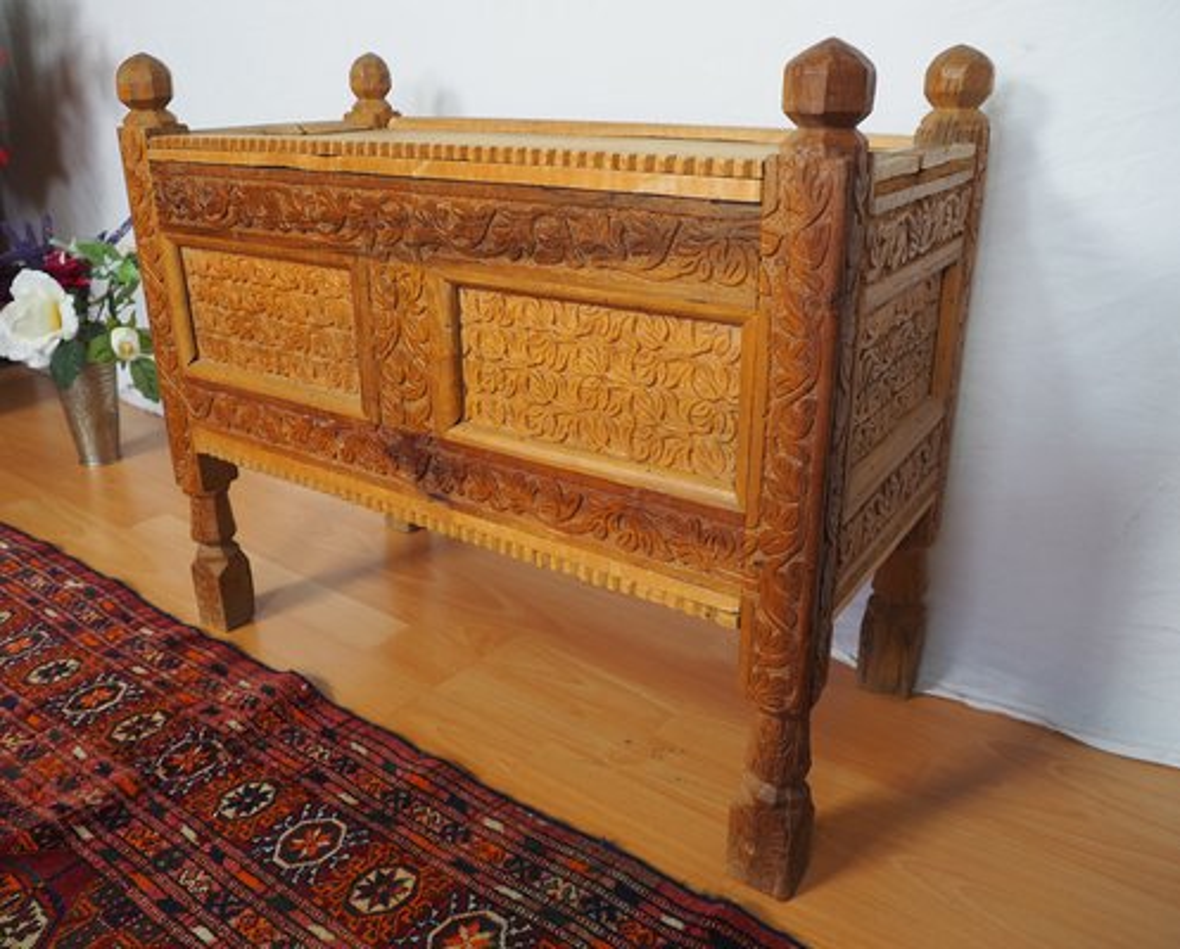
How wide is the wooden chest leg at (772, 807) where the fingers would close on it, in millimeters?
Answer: 62 mm
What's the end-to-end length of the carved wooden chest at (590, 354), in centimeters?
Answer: 65.6 cm
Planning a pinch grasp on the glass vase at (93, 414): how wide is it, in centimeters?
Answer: 6.7 cm
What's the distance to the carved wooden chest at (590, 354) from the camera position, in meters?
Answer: 1.237 m
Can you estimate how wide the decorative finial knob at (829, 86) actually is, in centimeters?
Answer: 6.4 cm
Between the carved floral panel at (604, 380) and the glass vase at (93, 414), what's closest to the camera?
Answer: the carved floral panel
